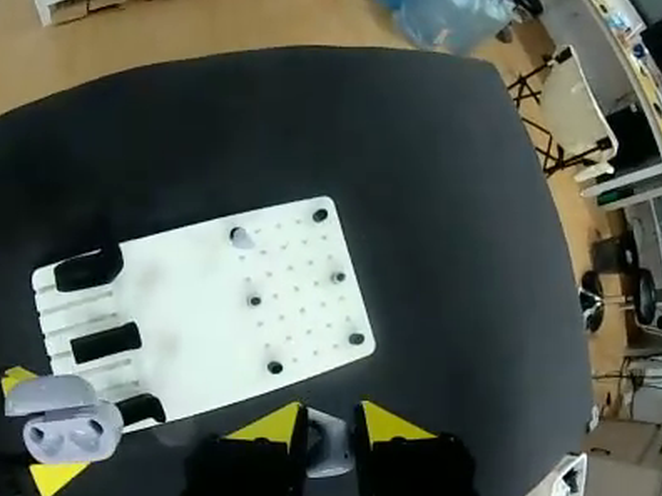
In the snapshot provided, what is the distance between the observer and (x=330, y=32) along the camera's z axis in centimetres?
138.0

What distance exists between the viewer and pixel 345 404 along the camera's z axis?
12.29 inches

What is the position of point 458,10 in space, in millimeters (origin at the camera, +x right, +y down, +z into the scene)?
(549, -1077, 1243)

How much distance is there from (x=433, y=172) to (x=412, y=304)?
6.32 inches

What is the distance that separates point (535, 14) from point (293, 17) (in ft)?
4.76

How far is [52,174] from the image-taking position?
25.9 cm

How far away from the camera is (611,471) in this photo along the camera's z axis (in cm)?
98.5

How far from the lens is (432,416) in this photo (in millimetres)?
340

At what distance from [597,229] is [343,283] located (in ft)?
7.53

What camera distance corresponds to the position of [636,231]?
1772 millimetres

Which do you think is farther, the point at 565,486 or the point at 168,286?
the point at 565,486

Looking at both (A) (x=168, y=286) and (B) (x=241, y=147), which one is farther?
(B) (x=241, y=147)

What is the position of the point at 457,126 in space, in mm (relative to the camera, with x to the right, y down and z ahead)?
(167, -168, 437)

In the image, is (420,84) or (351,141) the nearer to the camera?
(351,141)

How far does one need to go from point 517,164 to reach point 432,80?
17.7 cm

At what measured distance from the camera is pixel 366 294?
34.2 centimetres

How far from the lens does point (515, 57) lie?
187.8cm
